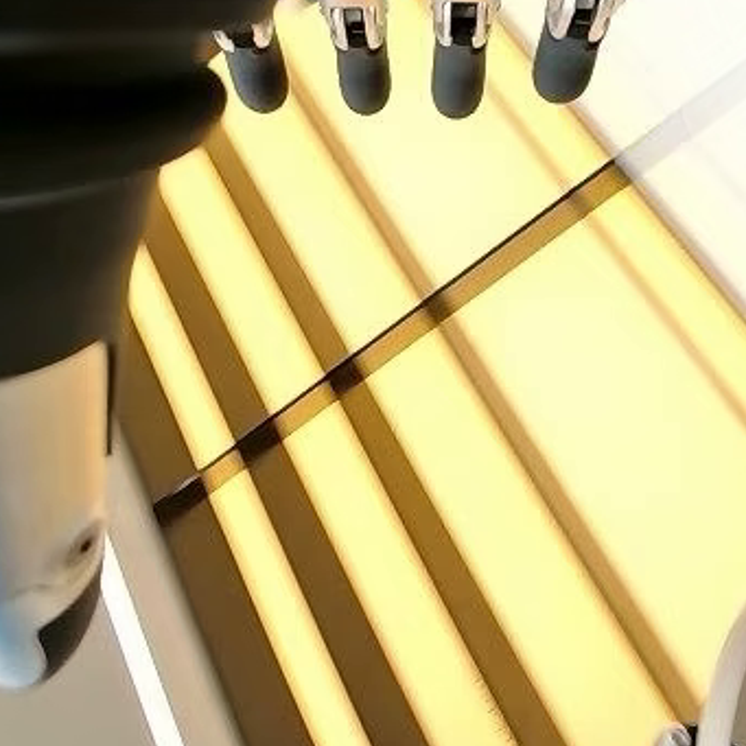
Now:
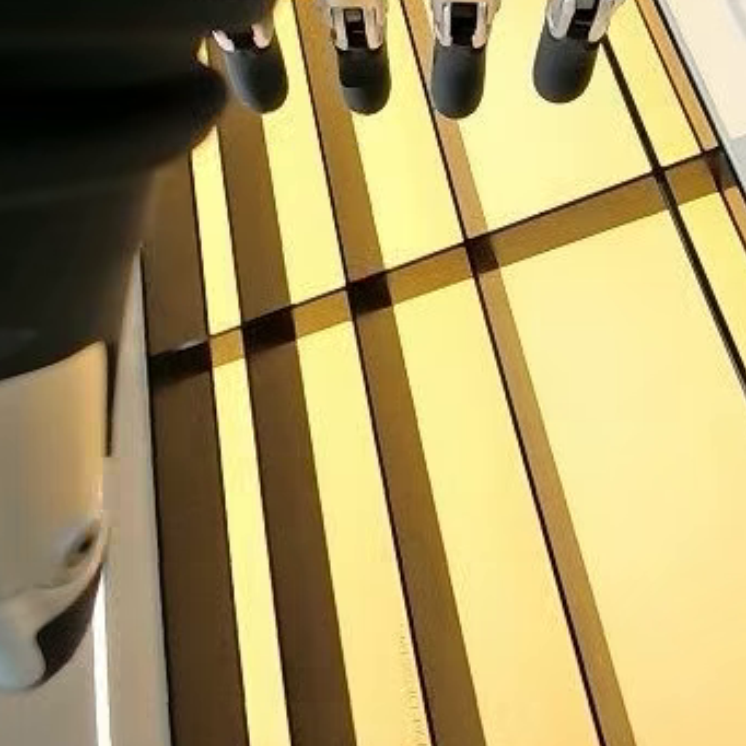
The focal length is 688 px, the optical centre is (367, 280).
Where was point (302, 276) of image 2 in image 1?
[279, 388]
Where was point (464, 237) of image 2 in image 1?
[420, 300]
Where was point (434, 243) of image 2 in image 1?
[393, 316]
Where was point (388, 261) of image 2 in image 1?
[354, 345]
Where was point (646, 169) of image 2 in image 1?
[560, 194]
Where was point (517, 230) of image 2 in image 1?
[465, 278]
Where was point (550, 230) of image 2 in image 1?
[492, 268]
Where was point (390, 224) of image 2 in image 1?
[342, 306]
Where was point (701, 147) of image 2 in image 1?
[599, 163]
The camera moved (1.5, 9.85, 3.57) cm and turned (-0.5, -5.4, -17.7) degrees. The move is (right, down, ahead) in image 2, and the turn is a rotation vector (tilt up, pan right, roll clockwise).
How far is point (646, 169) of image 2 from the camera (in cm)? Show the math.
Same point in image 1: (560, 194)
Lens distortion: small
With the camera's turn undone = (560, 194) rotated by (0.5, 5.4, 17.7) degrees = (650, 260)
Parallax in y = 260 - 169 = 91 px
Pixels from centre = 260 - 280 = -20 px
Depth = (focal length * move down - pixels from centre * move ahead) / parallax = (688 * 9.85 - (-20) * 3.57) / 91 = (6776.8 - (-71.4)) / 91 = 6848.2 / 91 = 75.3 cm
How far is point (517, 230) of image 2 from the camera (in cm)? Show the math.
Same point in image 1: (465, 278)
Lens distortion: small
With the camera's turn undone = (465, 278) rotated by (0.5, 5.4, 17.7) degrees = (528, 312)
Parallax in y = 312 - 230 = 82 px
Pixels from centre = 312 - 280 = 32 px
Depth = (focal length * move down - pixels from centre * move ahead) / parallax = (688 * 9.85 - 32 * 3.57) / 82 = (6776.8 - 114.24) / 82 = 6662.56 / 82 = 81.3 cm
